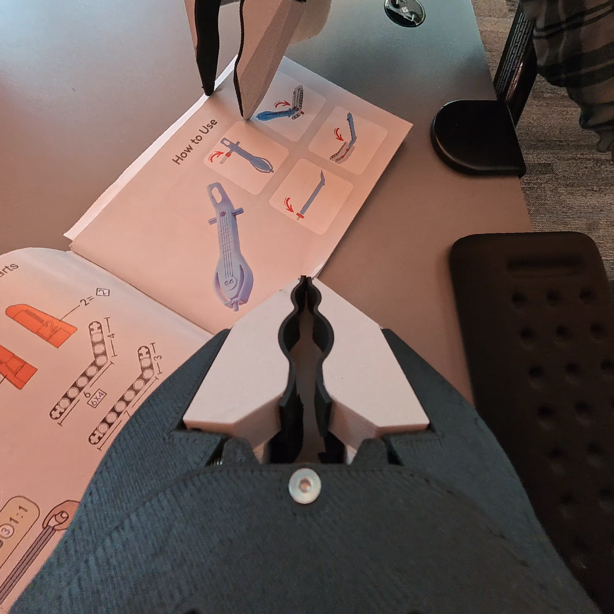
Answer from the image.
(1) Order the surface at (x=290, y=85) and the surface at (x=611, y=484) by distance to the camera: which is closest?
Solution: the surface at (x=611, y=484)
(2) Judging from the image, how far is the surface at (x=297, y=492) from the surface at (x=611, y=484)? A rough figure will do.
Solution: approximately 19 cm
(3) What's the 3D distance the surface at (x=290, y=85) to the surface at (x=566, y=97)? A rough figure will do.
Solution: approximately 184 cm
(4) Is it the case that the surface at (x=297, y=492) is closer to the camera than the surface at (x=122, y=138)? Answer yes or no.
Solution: yes
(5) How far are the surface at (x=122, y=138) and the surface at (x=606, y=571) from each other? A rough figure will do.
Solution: approximately 36 cm
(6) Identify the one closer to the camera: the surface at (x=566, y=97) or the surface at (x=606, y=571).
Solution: the surface at (x=606, y=571)
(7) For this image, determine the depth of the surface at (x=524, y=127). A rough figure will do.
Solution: approximately 116 cm
